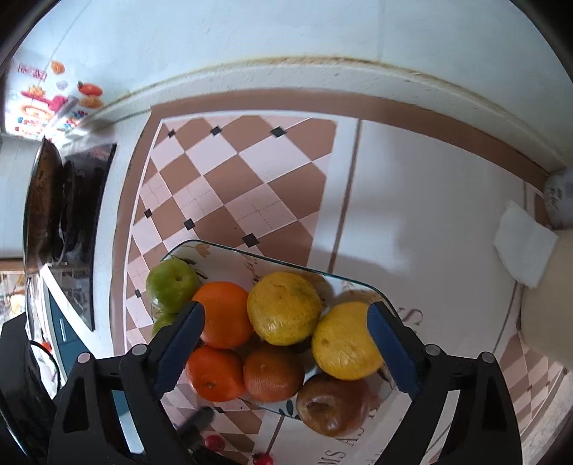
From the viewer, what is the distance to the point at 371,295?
6.51 inches

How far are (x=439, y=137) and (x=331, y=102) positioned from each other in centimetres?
12.4

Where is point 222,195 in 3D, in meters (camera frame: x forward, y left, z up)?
(0.234, 0.068, 0.053)

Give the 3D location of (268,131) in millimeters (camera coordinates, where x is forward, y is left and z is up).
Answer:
(221, 18, 123)

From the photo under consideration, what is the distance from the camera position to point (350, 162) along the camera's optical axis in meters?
0.198

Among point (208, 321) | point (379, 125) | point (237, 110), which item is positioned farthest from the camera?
point (237, 110)

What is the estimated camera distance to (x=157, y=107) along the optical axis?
272 mm

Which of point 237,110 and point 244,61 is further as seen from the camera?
point 237,110

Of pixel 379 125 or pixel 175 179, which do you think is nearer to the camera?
pixel 379 125

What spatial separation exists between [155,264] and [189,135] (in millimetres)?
180

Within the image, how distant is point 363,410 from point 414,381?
111 millimetres

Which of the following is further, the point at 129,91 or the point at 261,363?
the point at 129,91

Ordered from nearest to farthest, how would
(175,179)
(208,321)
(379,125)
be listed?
(208,321), (379,125), (175,179)

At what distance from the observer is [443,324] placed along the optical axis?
16.8 centimetres

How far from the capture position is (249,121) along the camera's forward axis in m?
0.228

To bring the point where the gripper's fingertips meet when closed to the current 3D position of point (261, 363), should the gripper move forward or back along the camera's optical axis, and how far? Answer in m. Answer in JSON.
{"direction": "forward", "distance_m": 0.033}

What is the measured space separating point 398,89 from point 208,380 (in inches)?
13.23

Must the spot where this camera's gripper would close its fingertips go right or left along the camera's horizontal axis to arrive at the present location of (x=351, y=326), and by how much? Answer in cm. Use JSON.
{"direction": "right", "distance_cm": 4.3}

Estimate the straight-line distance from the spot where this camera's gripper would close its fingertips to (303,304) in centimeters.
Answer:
2.7

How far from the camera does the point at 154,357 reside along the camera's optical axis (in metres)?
0.065

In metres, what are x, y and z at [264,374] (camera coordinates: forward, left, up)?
(0.156, 0.017, -0.106)

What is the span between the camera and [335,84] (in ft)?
0.615

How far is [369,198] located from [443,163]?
0.310ft

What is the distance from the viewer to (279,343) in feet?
0.512

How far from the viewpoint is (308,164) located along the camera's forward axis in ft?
0.685

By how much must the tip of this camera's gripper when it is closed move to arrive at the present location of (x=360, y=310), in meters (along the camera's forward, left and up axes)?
(0.017, -0.053, -0.012)

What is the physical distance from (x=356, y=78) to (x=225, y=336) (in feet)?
0.898
